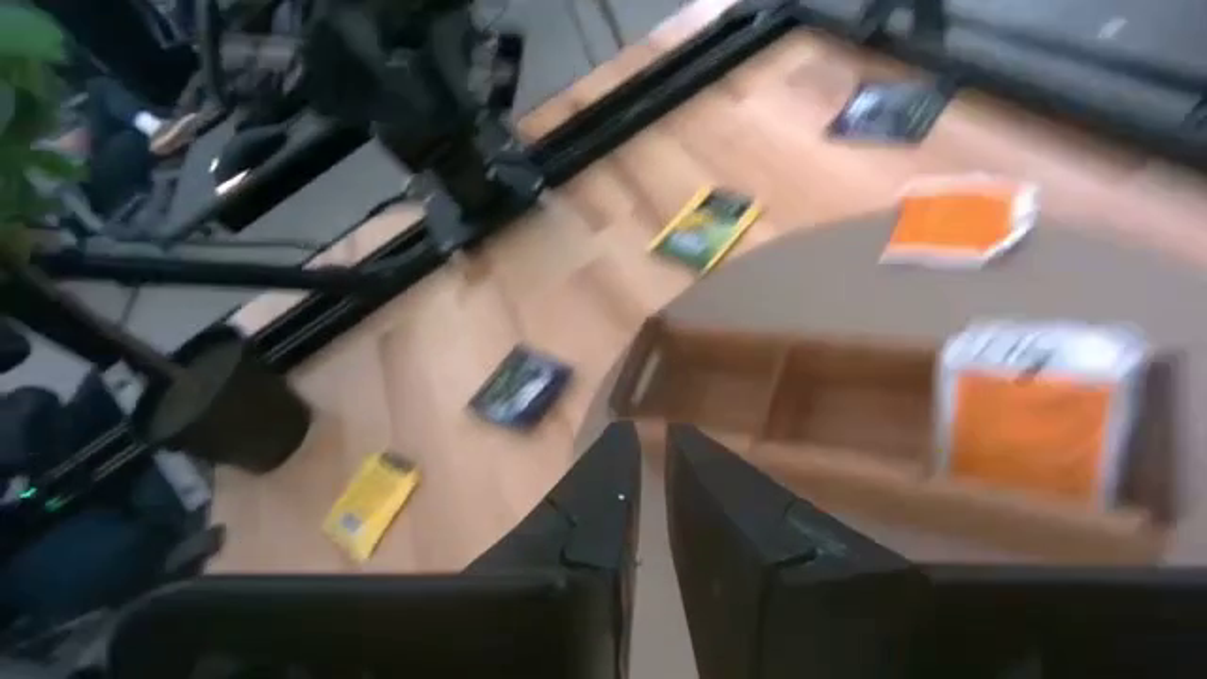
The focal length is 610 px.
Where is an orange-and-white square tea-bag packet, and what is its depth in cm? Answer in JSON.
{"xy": [1041, 380], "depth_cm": 25.7}
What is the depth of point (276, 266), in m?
0.58
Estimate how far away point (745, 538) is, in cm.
6.8
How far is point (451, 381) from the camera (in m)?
0.51
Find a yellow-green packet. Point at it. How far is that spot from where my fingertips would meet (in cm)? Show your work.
Where the fingertips would meet: at (658, 448), depth ≈ 10.9 cm
Yellow-green packet: at (383, 483), depth ≈ 46.8 cm
Ahead = object depth − fingertip depth = 46.8 − 10.9 = 35.9 cm
Right of the fingertips ≈ -17.6 cm
Down from the fingertips ≈ 8.9 cm
Distance = √(ahead² + right² + down²) = √(35.9² + (-17.6)² + 8.9²) = 41.0 cm
